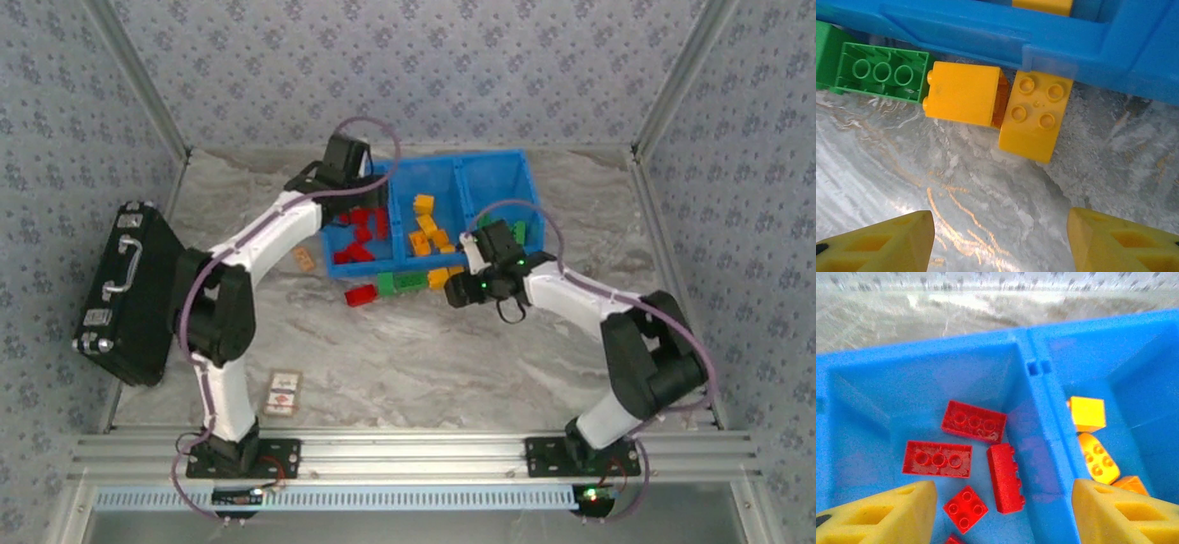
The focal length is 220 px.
what is distance of the green lego at (881, 70) to the camera
Answer:
The depth of the green lego at (881, 70) is 146 mm.
which way to nudge the arm for the green lego at (881, 70), left or right
Answer:
To center on the green lego at (881, 70), the arm must translate left.
The green lego at (881, 70) relative to the end effector axis, up/down, as seen from the wrist camera?
Answer:
In the tool frame, the up-or-down offset from the tool line to the green lego at (881, 70) is 49 mm up.
